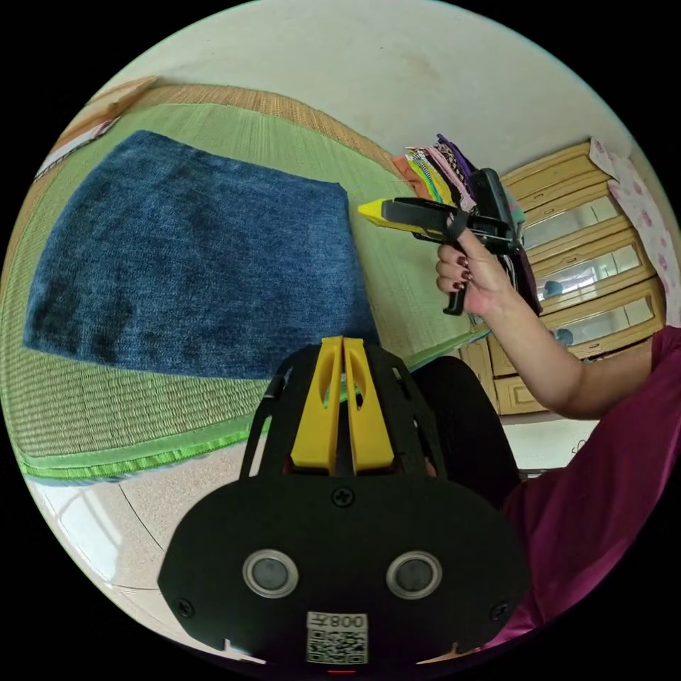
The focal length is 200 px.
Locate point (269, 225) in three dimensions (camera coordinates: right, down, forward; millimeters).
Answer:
(-171, -287, 403)

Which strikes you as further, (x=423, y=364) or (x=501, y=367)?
(x=501, y=367)

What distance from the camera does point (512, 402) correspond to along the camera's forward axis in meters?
2.21

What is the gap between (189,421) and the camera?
283mm

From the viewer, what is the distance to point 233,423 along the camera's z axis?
1.084ft

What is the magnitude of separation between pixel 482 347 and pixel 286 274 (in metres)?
2.87

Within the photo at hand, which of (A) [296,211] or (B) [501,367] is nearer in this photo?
(A) [296,211]

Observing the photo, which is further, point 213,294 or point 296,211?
point 296,211

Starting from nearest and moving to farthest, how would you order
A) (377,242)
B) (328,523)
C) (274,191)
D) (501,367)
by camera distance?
(328,523)
(274,191)
(377,242)
(501,367)

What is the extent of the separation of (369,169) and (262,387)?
4.098 feet

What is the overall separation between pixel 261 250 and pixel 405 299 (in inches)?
22.38

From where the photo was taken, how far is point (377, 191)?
0.84 m

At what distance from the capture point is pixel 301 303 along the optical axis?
1.360ft

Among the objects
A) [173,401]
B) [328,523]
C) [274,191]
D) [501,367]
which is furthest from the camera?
[501,367]

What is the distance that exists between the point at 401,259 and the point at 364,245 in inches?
8.81

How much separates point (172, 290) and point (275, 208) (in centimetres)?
32.1

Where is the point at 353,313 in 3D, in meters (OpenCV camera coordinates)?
(0.027, -0.082, 0.483)

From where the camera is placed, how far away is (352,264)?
510 mm

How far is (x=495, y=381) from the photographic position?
2.33m

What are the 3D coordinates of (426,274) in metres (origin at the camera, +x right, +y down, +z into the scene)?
(0.429, -0.370, 0.933)

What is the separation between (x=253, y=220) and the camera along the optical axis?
0.38 meters

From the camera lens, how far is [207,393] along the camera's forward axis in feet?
1.03

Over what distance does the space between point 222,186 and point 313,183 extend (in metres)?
0.27
